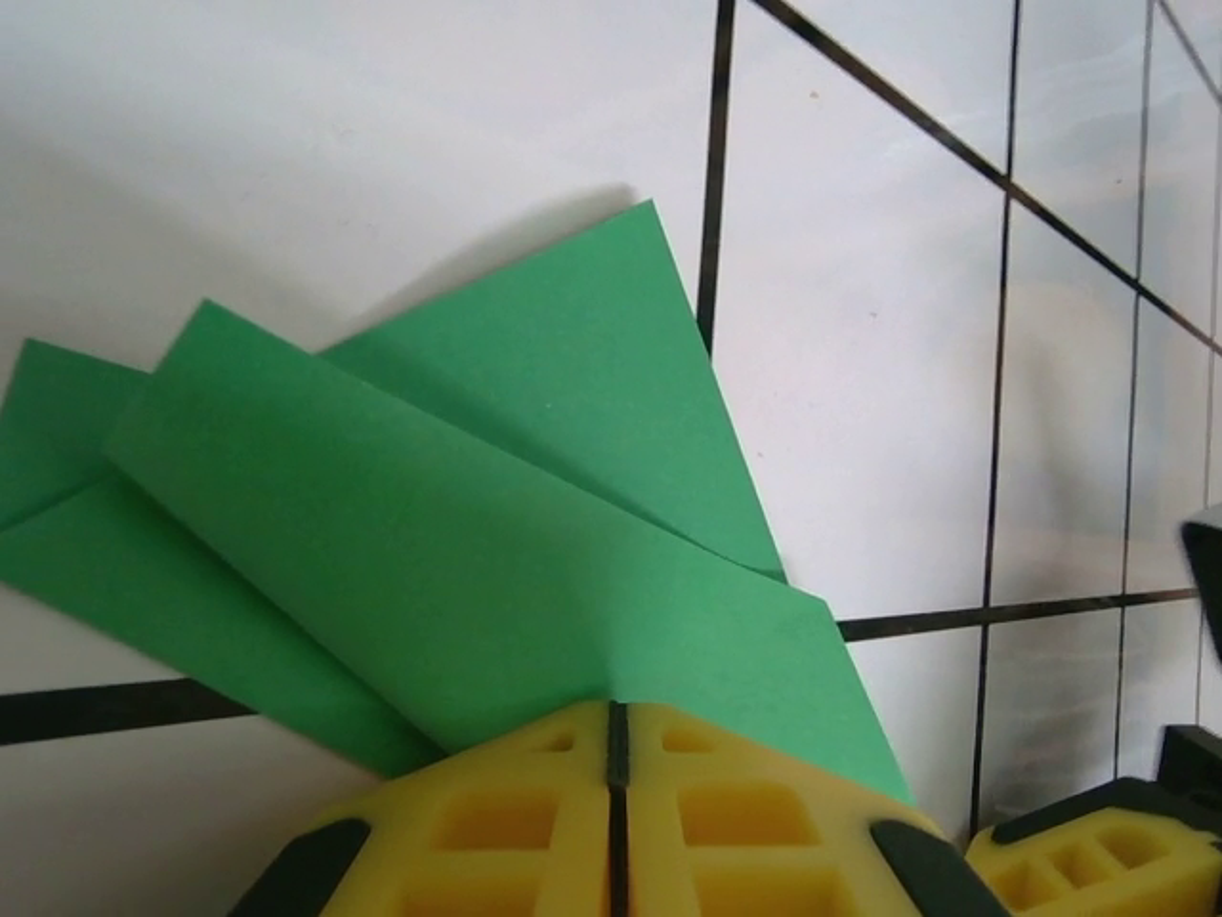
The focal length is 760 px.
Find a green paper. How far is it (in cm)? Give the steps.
Position in the image: (489, 597)
Edges: (444, 746), (570, 486)
Span in pixels = sqrt((570 - 444)**2 + (746 - 486)**2) = 289 px
Real span ~ 3.0 cm
Depth = focal length * real span / span in pixels = 760 * 3.0 / 289 = 7.9 cm
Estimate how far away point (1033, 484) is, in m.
0.19
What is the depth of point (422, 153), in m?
0.08
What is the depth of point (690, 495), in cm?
10.2
